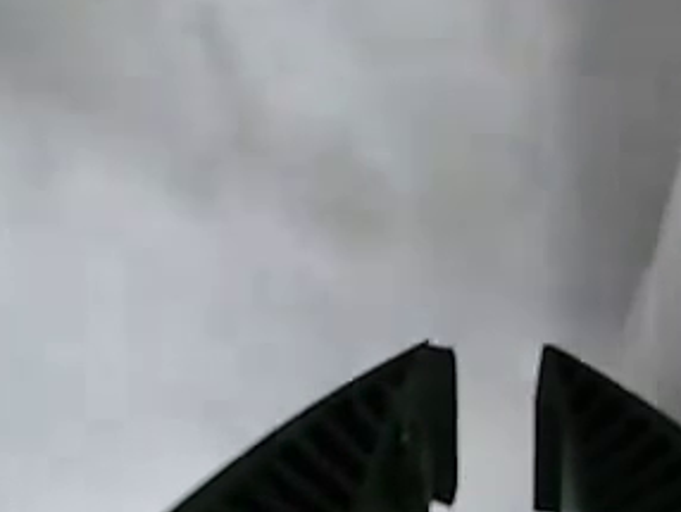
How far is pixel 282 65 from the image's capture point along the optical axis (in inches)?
4.80

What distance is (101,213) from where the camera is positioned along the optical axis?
0.469ft

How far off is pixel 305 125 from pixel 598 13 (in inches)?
1.45

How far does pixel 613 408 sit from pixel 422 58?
4.4cm

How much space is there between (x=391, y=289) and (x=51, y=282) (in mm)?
46

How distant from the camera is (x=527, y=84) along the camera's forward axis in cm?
11.7

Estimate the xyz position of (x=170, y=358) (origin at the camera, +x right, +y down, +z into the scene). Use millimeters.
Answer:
(-24, 15, 160)

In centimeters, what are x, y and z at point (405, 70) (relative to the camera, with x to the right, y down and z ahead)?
(0.7, -2.1, 11.9)

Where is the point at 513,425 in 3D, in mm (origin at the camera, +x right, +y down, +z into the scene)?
(25, 25, 158)

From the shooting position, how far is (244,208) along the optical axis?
0.453 feet

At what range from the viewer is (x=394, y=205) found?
5.25 inches

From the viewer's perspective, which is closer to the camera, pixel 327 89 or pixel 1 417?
pixel 327 89

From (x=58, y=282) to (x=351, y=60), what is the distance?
5.7cm

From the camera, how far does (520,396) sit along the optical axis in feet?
0.503

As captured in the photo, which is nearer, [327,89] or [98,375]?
[327,89]

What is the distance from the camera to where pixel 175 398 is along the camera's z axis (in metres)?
0.167

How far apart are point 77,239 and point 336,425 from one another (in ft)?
0.162

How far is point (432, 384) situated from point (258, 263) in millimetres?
32

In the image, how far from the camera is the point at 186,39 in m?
0.122

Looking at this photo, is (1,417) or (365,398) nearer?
(365,398)

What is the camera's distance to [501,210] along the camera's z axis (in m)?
0.131
